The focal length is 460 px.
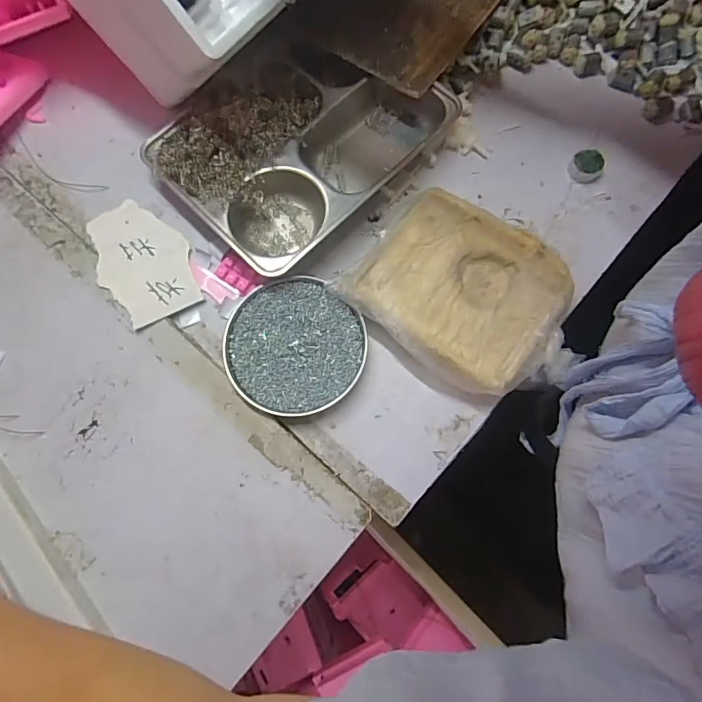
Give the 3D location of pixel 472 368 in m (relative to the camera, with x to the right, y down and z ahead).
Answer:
(0.113, 0.016, 0.425)

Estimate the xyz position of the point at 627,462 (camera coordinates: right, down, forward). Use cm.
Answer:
(16.5, 6.6, 27.2)

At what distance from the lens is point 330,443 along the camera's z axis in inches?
17.18

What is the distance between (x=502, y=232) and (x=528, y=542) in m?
0.341

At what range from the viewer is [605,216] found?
0.490 meters

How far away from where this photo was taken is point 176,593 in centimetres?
39.3

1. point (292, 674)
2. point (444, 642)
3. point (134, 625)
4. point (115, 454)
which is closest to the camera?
point (134, 625)

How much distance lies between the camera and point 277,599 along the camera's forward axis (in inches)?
15.58

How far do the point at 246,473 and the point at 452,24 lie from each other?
0.533 meters

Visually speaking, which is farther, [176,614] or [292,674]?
[292,674]

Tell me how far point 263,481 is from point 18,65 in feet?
1.779

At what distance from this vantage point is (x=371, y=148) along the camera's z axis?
1.691ft

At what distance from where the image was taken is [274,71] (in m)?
0.503

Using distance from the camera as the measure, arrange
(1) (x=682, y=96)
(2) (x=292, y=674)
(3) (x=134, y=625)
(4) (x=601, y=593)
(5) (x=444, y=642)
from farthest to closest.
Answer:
(2) (x=292, y=674), (5) (x=444, y=642), (1) (x=682, y=96), (3) (x=134, y=625), (4) (x=601, y=593)

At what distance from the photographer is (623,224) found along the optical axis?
486mm

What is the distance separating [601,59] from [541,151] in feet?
0.448

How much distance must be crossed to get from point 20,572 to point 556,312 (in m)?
0.531

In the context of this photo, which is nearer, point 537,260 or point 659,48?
point 537,260

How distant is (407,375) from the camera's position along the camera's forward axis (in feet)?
1.486

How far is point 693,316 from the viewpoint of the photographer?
3.78 inches

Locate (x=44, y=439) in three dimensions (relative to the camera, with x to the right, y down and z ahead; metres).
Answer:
(-0.293, 0.084, 0.435)

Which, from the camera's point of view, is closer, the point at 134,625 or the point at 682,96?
the point at 134,625

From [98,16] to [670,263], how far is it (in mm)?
563
